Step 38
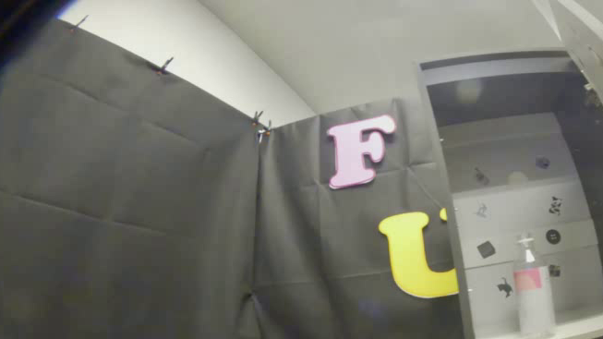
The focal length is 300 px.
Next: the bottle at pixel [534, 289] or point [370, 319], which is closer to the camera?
Closer: the bottle at pixel [534, 289]
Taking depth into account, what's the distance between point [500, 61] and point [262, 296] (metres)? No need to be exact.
Estimated: 1.23 meters.
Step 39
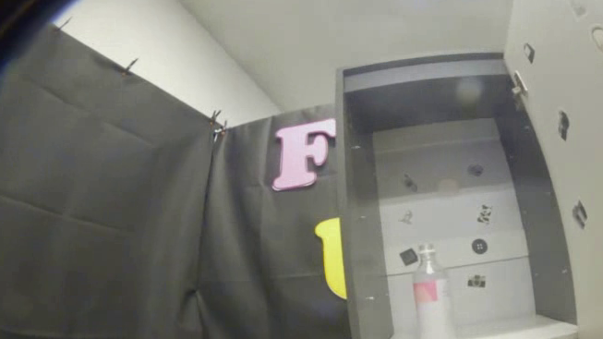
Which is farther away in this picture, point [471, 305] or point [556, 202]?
My answer is point [471, 305].
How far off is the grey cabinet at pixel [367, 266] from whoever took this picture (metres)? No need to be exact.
I'd say 0.50 meters.
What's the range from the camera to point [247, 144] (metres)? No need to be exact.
The camera is 1.51 meters from point [247, 144].
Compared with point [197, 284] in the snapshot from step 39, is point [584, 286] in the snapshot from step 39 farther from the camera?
No.
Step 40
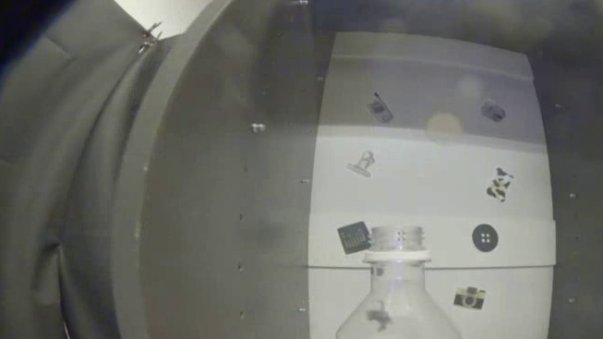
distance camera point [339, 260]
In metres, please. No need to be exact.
Looks like 0.36 meters.
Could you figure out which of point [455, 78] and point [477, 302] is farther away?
Point [455, 78], I'd say.
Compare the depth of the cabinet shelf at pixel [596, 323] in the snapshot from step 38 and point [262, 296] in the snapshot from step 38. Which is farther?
That would be point [262, 296] in the snapshot from step 38.
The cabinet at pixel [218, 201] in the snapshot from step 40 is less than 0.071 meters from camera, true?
No.
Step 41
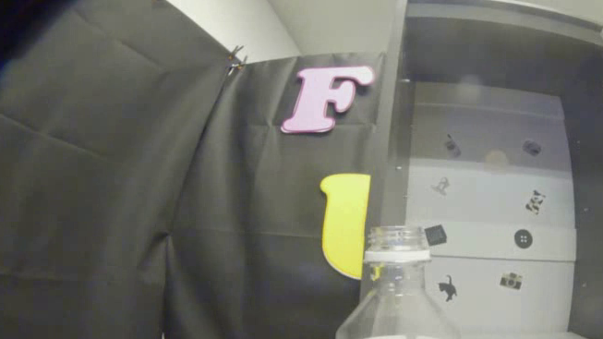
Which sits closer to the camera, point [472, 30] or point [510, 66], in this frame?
Point [472, 30] is in front.
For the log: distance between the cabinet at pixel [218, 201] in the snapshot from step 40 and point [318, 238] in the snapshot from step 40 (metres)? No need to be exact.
Estimated: 0.24 meters.
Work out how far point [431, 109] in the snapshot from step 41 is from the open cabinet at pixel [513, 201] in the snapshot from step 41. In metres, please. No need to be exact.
0.30 meters or so.
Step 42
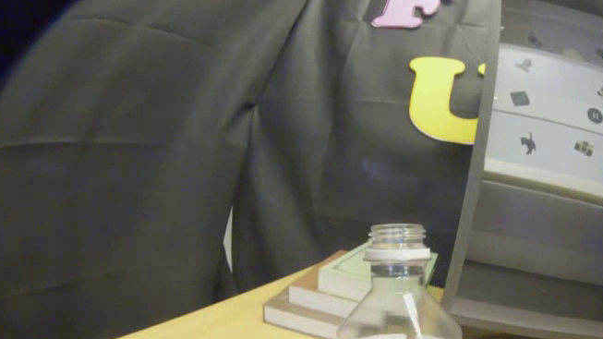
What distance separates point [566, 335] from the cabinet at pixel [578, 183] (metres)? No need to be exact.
The distance is about 0.22 meters.
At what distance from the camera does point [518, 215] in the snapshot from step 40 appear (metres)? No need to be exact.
0.33 meters from the camera.
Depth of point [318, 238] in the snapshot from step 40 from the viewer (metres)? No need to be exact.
0.38 meters or so.
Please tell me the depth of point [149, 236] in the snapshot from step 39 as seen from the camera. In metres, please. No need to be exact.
Point [149, 236] in the snapshot from step 39 sits about 1.06 meters away.
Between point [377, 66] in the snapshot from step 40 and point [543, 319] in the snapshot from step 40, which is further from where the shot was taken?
Probably point [377, 66] in the snapshot from step 40.
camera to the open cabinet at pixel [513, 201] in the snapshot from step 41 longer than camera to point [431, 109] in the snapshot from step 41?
No.
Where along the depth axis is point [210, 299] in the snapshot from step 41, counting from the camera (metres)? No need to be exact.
It's 0.90 meters away.
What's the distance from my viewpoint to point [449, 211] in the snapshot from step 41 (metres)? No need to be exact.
0.51 meters from the camera.
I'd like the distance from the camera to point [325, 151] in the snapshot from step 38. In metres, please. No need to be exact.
About 1.37 meters.
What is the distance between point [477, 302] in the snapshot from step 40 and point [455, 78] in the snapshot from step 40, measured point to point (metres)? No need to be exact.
0.41 meters
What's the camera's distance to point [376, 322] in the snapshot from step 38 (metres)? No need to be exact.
The depth is 0.86 meters.
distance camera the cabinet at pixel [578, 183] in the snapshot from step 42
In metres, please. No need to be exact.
About 0.23 meters from the camera.
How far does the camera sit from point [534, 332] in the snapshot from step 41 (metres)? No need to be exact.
The camera is 0.33 meters from point [534, 332] in the snapshot from step 41.
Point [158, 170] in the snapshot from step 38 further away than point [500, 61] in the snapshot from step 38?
Yes.
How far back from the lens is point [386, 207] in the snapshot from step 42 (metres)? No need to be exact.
0.88 meters or so.
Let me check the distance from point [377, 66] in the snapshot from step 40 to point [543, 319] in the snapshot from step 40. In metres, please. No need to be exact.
Estimated: 0.53 meters.
